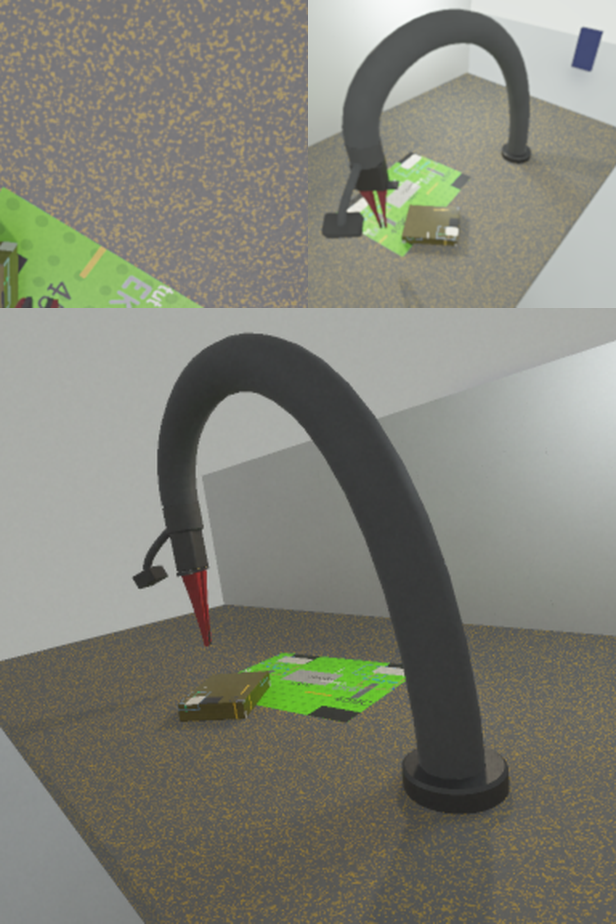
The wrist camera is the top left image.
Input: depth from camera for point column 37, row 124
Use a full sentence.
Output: Judging by eye, point column 37, row 124 is 170 mm from the camera.
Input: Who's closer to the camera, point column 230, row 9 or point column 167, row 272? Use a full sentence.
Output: For point column 230, row 9 versus point column 167, row 272, closer to the camera is point column 230, row 9.
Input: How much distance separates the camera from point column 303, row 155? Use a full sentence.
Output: The distance from the camera to point column 303, row 155 is 183 mm.
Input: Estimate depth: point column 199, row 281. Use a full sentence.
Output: Point column 199, row 281 is at a depth of 196 mm.
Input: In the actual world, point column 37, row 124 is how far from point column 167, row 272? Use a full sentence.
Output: Point column 37, row 124 and point column 167, row 272 are 111 mm apart.
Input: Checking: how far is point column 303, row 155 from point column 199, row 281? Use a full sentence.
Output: The distance of point column 303, row 155 from point column 199, row 281 is about 90 mm.
